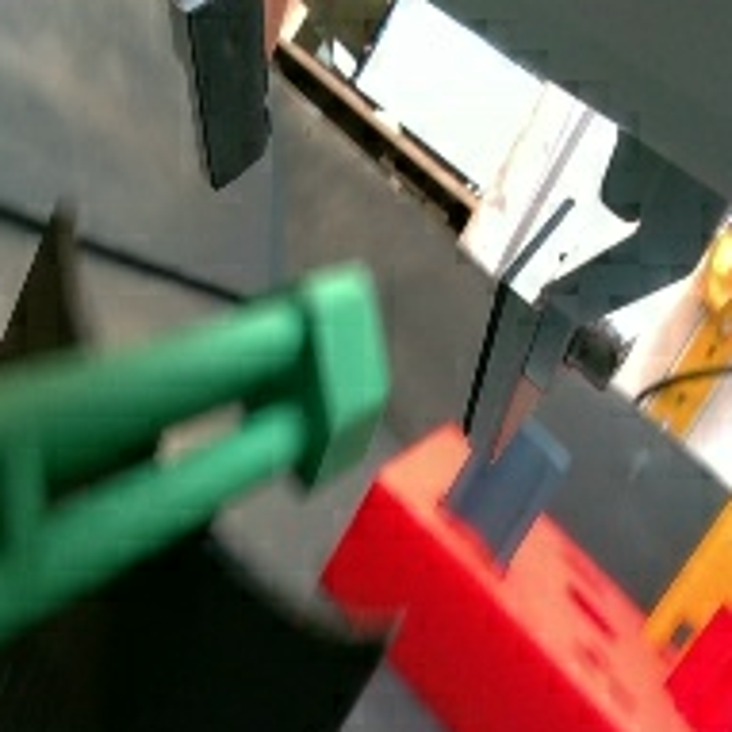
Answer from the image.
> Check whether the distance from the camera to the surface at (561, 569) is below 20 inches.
yes
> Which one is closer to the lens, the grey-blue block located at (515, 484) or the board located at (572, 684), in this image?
board
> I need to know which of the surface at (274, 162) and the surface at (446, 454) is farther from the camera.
surface at (274, 162)
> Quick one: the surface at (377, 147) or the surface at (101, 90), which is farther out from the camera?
surface at (377, 147)
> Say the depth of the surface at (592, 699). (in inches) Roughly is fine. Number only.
10
